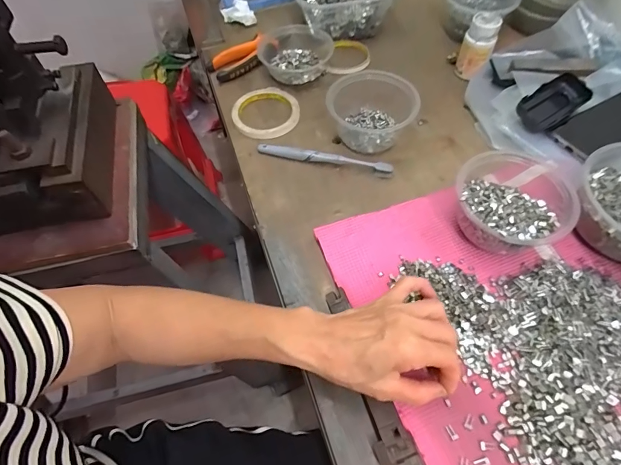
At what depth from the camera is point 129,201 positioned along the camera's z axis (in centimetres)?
53.1

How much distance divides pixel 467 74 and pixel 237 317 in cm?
50.0

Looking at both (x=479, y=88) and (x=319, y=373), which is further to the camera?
(x=479, y=88)

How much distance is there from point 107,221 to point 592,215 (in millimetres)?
571

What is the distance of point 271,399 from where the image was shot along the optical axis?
0.974 meters

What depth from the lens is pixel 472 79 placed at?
560mm

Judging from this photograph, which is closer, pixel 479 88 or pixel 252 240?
pixel 479 88

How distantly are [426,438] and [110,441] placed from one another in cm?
36.2

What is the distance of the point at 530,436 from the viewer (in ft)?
1.032

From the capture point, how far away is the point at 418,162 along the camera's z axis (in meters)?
0.498

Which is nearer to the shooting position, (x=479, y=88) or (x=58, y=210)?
(x=58, y=210)

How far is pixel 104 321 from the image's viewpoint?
0.323 metres

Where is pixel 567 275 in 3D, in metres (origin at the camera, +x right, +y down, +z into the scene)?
(0.262, 0.044, 0.384)

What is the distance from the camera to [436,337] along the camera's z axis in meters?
0.311

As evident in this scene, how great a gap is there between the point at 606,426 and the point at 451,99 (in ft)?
1.488

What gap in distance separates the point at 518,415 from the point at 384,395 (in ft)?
0.408

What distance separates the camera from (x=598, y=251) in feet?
1.327

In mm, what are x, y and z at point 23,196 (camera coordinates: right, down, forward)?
(-342, -43, 448)

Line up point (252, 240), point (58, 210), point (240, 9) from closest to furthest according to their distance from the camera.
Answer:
point (58, 210) → point (240, 9) → point (252, 240)

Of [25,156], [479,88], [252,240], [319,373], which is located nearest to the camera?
[319,373]

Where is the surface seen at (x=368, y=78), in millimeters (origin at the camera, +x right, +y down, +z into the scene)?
(77, -205, 499)

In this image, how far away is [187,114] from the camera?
62.34 inches

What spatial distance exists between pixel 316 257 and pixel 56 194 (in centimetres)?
32.4
